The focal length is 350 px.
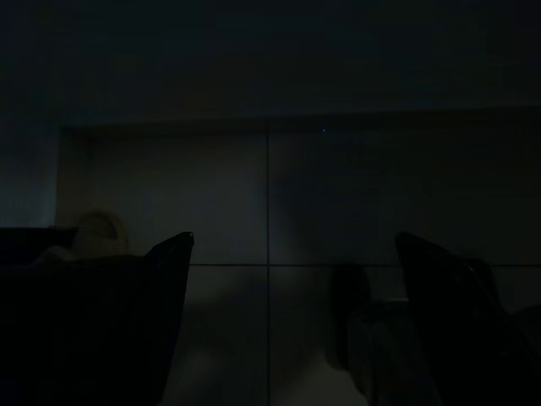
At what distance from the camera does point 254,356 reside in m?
0.63

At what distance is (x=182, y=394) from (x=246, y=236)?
31.9cm

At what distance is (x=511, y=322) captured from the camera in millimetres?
68

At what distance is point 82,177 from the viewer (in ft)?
2.29

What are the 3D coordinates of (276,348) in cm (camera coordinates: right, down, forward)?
(0.4, 26.7, 62.9)

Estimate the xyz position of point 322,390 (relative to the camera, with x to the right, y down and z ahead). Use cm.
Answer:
(8.5, 33.4, 61.1)

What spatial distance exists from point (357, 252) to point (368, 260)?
2.5 centimetres

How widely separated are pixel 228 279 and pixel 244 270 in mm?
36

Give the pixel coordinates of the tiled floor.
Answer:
[221,195]

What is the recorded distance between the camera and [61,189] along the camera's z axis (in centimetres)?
65.3

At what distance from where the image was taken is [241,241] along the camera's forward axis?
66.2 centimetres

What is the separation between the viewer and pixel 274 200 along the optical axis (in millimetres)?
666

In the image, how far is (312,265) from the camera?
2.095 feet

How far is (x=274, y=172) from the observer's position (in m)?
0.68

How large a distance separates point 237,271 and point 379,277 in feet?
0.86
